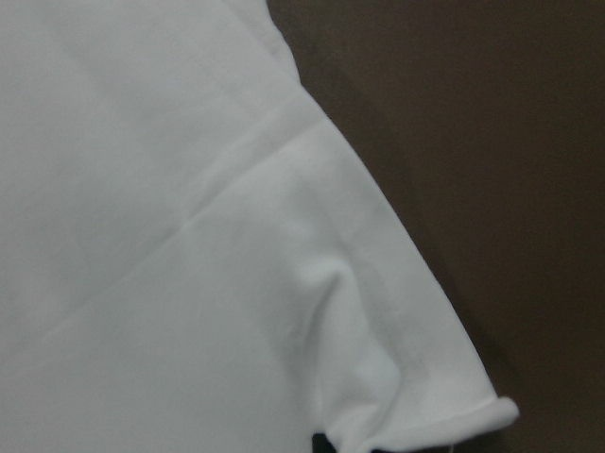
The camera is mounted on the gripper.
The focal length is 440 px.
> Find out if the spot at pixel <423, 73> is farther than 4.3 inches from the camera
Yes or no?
Yes.
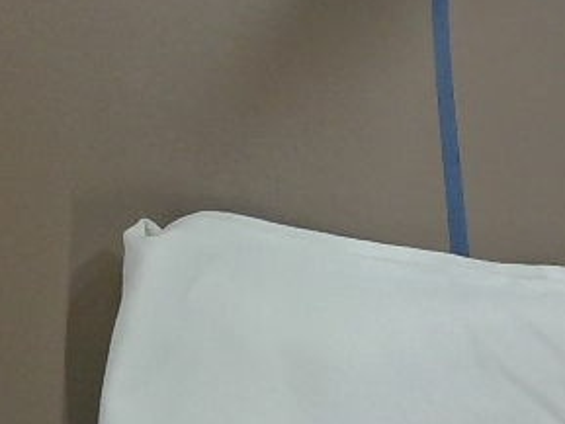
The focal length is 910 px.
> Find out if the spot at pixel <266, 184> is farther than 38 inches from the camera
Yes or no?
No.
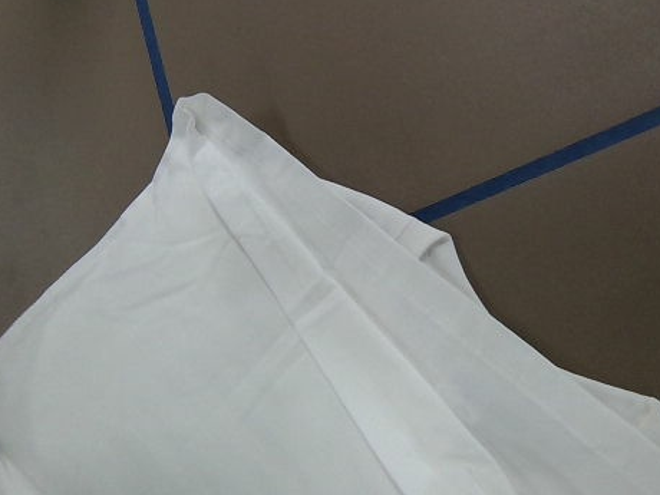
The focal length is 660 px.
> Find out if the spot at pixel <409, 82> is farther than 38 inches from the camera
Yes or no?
No.
